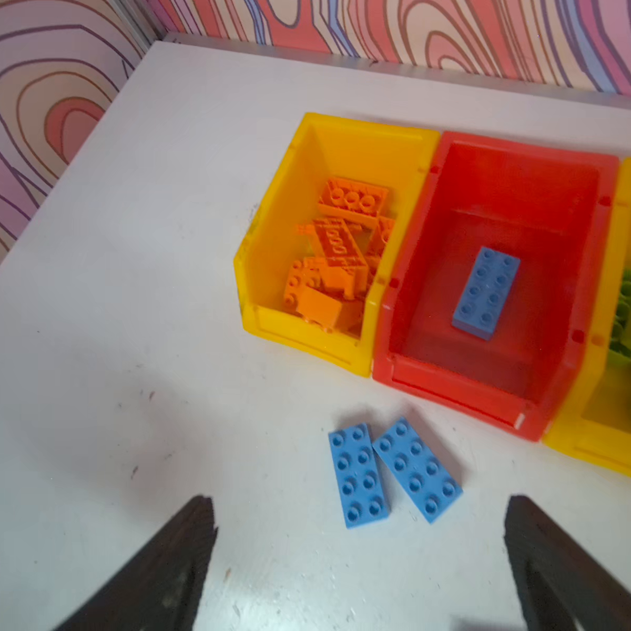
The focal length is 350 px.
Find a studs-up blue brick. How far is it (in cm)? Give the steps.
Location: (495, 268)
Endpoints: (470, 333), (501, 252)
Span in the image = √((501 − 470)² + (333 − 252)²) = 87 px
Actual span ≈ 7.1 cm
Distance = focal length × actual span / span in the image = 350 × 7.1 / 87 = 28.6 cm
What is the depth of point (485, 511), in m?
0.26
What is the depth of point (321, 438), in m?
0.29
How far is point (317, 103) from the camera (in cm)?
43.2
